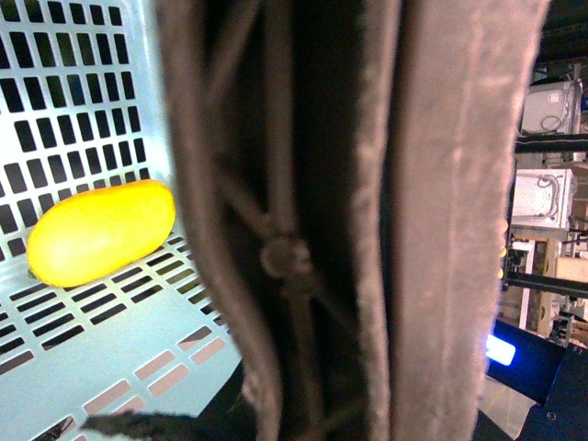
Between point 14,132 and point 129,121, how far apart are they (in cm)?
8.0

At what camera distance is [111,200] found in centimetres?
27.4

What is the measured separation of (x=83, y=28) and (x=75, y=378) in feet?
0.76

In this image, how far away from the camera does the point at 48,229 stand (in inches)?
9.69

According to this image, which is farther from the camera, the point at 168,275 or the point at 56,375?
the point at 168,275

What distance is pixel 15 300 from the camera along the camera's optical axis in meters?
0.26

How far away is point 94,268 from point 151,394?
4.23 inches

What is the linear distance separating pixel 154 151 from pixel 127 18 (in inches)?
3.98

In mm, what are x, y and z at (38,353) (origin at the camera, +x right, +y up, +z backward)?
(-157, -78, -223)

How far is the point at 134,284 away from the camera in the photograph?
0.28 m

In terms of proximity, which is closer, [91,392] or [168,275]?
[91,392]

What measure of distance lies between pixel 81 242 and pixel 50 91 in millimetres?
107

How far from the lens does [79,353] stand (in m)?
0.23

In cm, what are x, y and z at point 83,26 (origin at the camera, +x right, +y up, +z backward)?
(-14.7, 13.9, -25.4)

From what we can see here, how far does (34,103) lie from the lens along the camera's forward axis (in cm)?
24.7

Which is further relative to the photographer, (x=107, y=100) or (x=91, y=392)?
(x=107, y=100)

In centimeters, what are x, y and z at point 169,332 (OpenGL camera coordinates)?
(-8.3, -7.2, -24.6)

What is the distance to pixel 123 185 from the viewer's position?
11.64 inches

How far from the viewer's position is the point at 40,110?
9.89 inches

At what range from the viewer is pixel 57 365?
0.711 feet

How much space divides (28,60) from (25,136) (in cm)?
5.0
